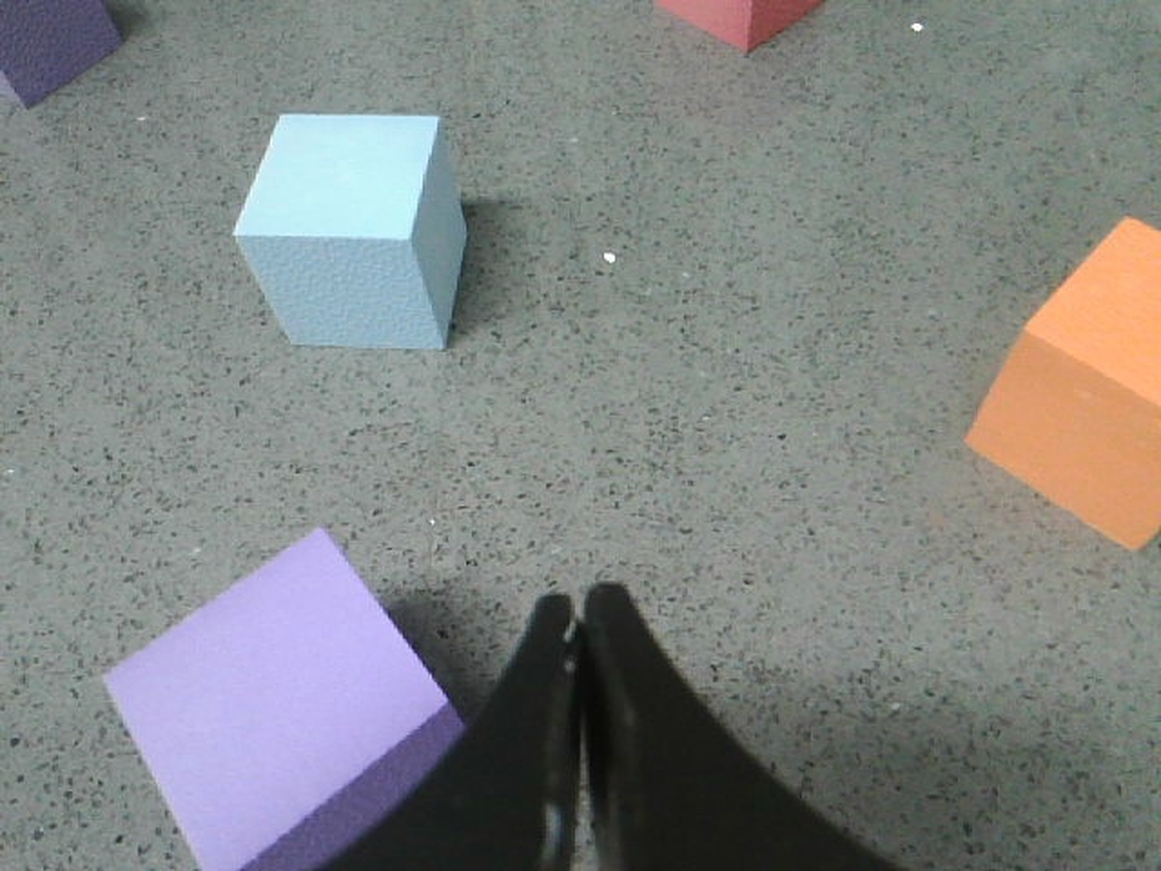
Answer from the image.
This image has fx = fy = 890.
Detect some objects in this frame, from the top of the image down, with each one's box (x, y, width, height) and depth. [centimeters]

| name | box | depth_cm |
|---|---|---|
| light blue cube | [234, 114, 232, 234] | 29.5 |
| orange cube | [967, 218, 194, 332] | 25.9 |
| purple cube | [105, 530, 358, 341] | 20.6 |

